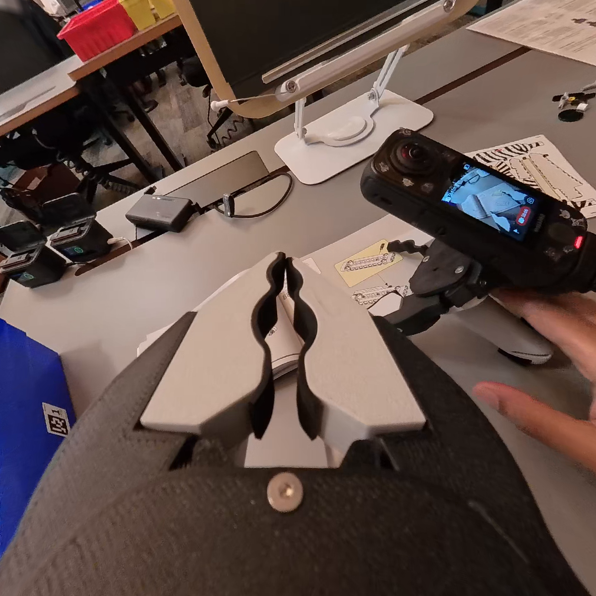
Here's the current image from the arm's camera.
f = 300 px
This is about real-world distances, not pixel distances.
Straight-line distance, point (459,129) to point (58,215): 25 in.
Given point (93,181) and point (179,406), the farther one from the lens is point (93,181).
Along the camera's viewing axis, point (192,361) is 3 in out.
Taking depth into account, point (422,377) and point (192,361) are 2 in apart.
Measured from the camera, the closer of point (58,215) and point (434,342) is point (434,342).
Point (422,377) has a depth from the camera of 3 in.
The vector from point (93,181) to point (434,342) has a length of 96 in.
The camera sees point (459,129) at a depth of 16 in.
